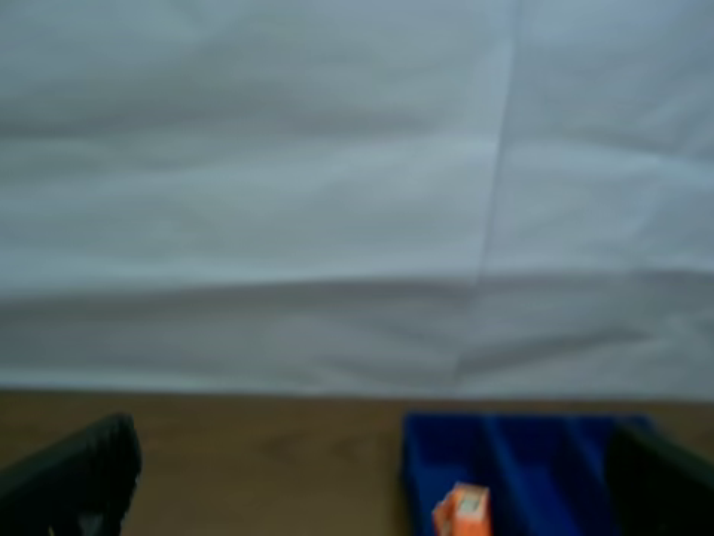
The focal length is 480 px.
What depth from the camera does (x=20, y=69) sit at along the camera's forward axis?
523 millimetres

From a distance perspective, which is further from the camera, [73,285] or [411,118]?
[73,285]

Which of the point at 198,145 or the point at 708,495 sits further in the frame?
the point at 198,145

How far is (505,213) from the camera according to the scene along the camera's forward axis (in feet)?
1.961

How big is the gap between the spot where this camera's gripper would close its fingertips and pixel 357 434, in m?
0.573

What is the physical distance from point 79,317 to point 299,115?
38.9 cm

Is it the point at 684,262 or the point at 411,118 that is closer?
the point at 411,118

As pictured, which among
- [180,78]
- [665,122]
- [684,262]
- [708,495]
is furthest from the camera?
[684,262]

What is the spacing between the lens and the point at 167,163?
56.5cm

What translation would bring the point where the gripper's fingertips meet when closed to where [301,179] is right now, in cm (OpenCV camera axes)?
(-6.7, -14.1, 47.9)

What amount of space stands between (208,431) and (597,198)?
0.576m

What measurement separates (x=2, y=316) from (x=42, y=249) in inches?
4.55

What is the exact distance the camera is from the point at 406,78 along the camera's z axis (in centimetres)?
54.1

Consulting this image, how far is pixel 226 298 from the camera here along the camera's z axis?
0.624 meters

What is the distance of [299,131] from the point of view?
557 millimetres

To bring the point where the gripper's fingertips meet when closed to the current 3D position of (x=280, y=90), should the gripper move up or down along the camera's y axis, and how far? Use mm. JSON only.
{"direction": "up", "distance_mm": 235}

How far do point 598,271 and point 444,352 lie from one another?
0.230 m

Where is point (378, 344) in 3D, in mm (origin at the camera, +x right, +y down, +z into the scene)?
(30, 104, 656)

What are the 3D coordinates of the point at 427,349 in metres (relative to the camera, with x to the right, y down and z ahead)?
(0.097, 0.112, 0.662)

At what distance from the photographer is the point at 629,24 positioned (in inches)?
21.03

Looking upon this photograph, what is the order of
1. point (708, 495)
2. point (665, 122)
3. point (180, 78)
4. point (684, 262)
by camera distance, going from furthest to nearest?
point (684, 262) → point (665, 122) → point (180, 78) → point (708, 495)

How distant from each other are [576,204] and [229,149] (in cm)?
42.9

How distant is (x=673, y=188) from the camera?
0.606 m

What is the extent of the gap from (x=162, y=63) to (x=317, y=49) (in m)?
0.170

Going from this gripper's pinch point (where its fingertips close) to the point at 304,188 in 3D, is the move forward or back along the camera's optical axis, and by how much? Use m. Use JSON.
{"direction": "forward", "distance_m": 0.482}

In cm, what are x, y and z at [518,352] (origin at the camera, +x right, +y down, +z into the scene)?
(22.7, 11.8, 67.4)

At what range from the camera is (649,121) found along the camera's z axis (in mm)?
575
